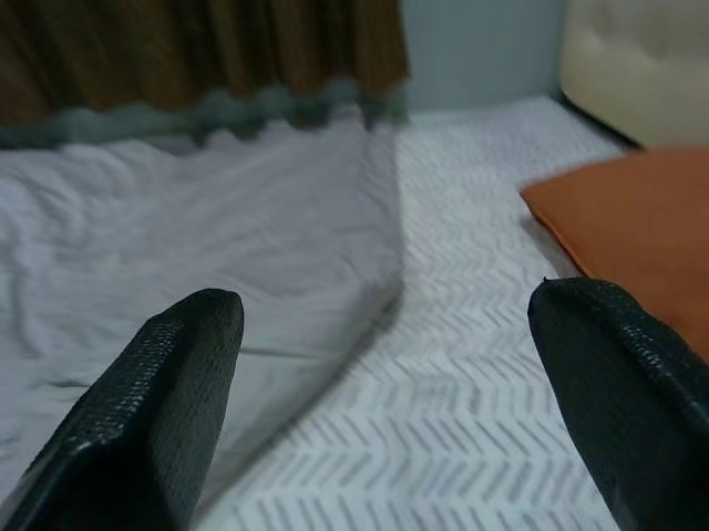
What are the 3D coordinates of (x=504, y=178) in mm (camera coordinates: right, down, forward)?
(243, -144, 749)

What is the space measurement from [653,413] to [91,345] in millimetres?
564

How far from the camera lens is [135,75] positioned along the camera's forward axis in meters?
0.947

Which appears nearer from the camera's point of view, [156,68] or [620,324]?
[620,324]

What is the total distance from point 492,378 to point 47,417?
401mm

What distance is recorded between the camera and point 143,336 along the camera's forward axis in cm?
7.3

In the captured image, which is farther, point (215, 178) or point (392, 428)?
point (215, 178)

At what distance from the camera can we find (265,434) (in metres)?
0.375

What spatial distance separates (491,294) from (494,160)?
372mm

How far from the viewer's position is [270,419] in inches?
14.98

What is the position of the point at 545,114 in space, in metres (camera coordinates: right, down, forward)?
(0.392, -0.317, 0.940)

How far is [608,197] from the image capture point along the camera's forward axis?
483 millimetres

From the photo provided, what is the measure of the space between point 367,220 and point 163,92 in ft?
1.702

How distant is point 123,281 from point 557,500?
1.857ft

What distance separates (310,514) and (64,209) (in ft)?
2.429

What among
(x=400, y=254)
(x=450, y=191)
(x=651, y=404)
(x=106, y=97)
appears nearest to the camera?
(x=651, y=404)

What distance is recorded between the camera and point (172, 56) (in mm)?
840

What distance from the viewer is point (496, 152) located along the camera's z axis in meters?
0.832

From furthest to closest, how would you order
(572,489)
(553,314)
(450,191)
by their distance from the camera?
(450,191) → (572,489) → (553,314)

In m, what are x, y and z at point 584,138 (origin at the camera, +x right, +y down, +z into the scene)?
(0.421, -0.237, 0.836)

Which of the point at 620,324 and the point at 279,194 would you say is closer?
the point at 620,324

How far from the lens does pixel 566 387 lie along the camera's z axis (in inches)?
3.45

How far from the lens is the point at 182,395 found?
6.8 centimetres
